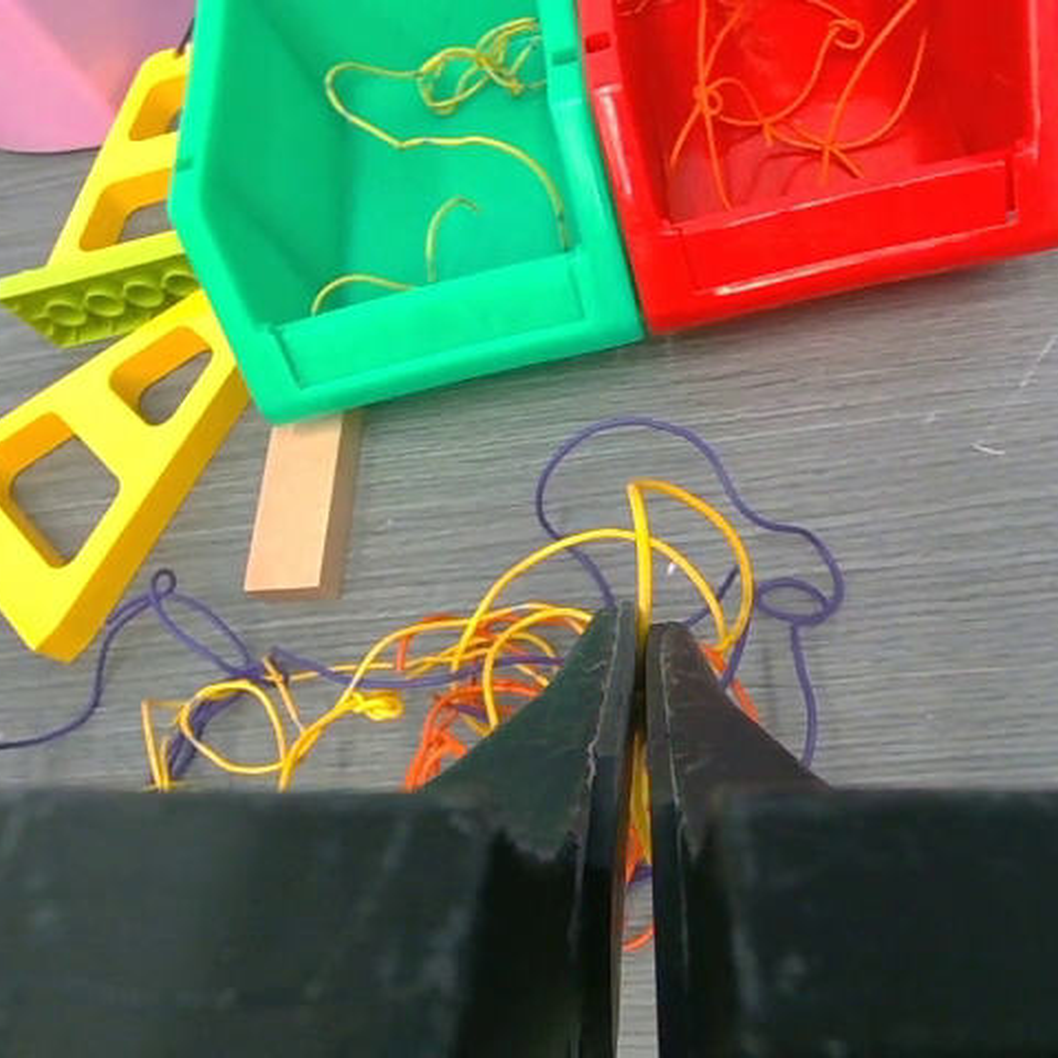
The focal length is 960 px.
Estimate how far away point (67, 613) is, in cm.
29.3
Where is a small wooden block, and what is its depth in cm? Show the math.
Location: (311, 463)
Edge pixels: (258, 498), (352, 510)
Size in the image = sqrt((352 - 258)^2 + (510 - 498)^2) = 95 px
Physical size ≈ 3.0 cm
Depth = focal length * physical size / size in the image = 960 * 3.0 / 95 = 30.3 cm
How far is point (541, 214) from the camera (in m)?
0.333
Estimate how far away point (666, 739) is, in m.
0.095
